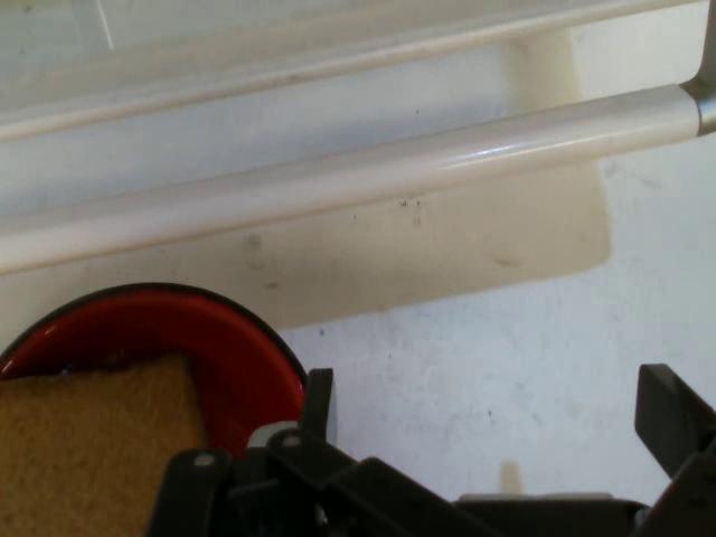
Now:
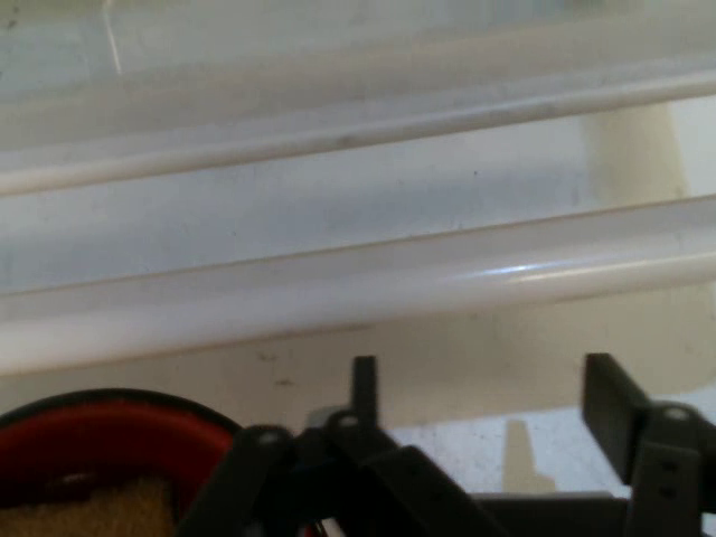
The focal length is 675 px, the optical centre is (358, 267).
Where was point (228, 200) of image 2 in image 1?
[218, 146]
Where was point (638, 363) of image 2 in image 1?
[545, 251]
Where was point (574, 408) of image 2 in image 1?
[496, 289]
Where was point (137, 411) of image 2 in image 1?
[161, 300]
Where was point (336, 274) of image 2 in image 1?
[294, 180]
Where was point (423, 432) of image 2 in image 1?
[381, 316]
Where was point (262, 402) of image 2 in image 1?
[255, 300]
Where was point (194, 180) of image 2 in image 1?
[188, 131]
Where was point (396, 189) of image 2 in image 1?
[353, 128]
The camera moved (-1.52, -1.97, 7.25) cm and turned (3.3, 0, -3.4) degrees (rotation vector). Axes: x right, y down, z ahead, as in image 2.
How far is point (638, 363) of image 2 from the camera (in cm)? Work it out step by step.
In image 1: (545, 251)
Lens distortion: small
Without the rotation = (545, 251) rotated by (-3.3, 0, 3.4) degrees = (545, 301)
Parallax in x = 545 − 638 = -93 px
Pixels from centre = 545 − 358 = 187 px
Depth = (focal length × move right − pixels from centre × move ahead) / parallax = (675 × (-1.52) − 187 × 7.25) / (-93) = (-1026 − 1355.75) / (-93) = -2381.75 / (-93) = 25.6 cm
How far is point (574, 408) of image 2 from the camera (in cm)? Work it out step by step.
In image 1: (496, 289)
Lens distortion: small
Without the rotation = (496, 289) rotated by (-3.3, 0, 3.4) degrees = (494, 336)
Parallax in x = 494 − 574 = -80 px
Pixels from centre = 494 − 358 = 136 px
Depth = (focal length × move right − pixels from centre × move ahead) / parallax = (675 × (-1.52) − 136 × 7.25) / (-80) = (-1026 − 986) / (-80) = -2012 / (-80) = 25.1 cm
